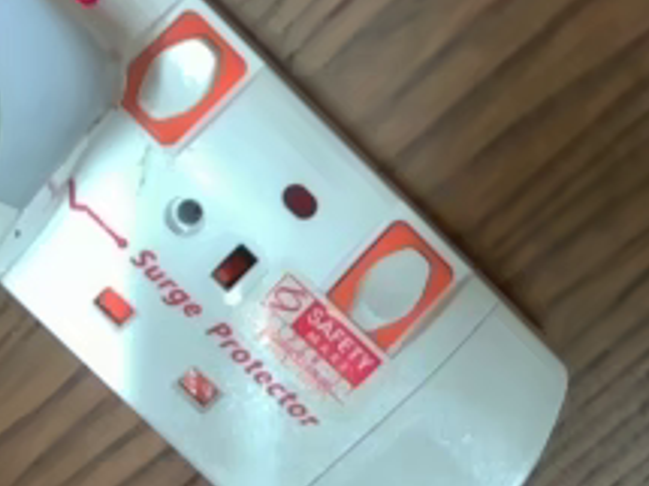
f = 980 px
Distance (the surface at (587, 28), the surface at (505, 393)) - 72 millimetres
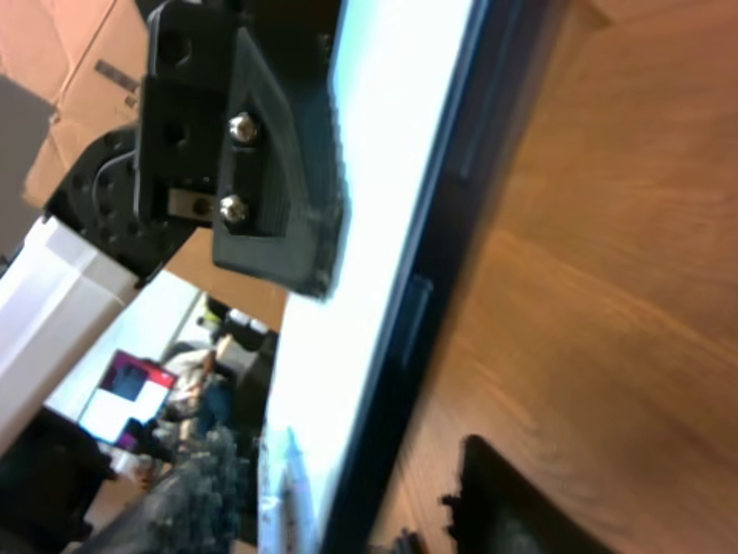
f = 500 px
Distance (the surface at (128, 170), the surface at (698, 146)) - 549 millimetres
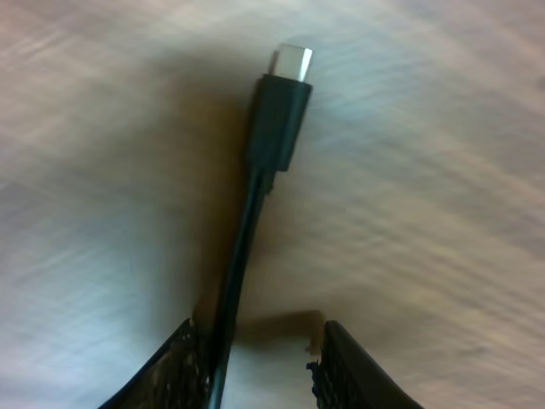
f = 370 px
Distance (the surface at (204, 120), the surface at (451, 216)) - 68 millimetres
